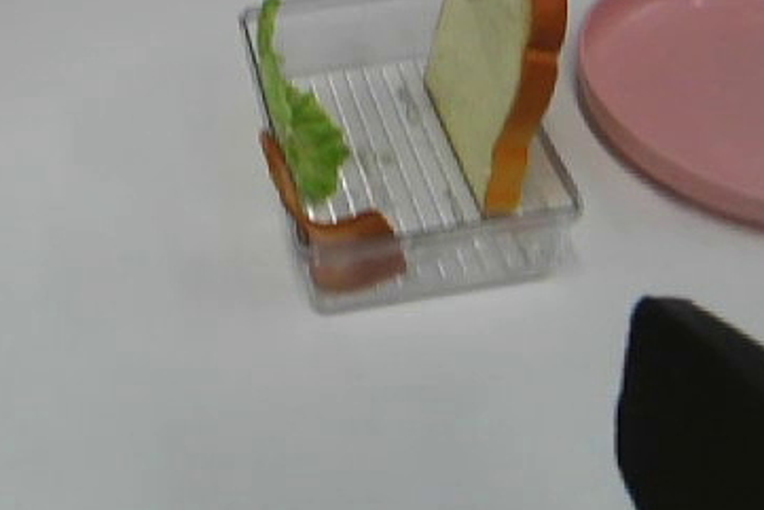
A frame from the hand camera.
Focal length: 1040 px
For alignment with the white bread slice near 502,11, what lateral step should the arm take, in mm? 128 mm to the right
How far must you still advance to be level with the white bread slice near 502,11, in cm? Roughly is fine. 38 cm
